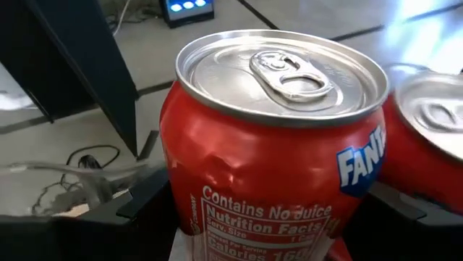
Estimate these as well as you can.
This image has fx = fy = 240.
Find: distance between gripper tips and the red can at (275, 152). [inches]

2.1 inches away.

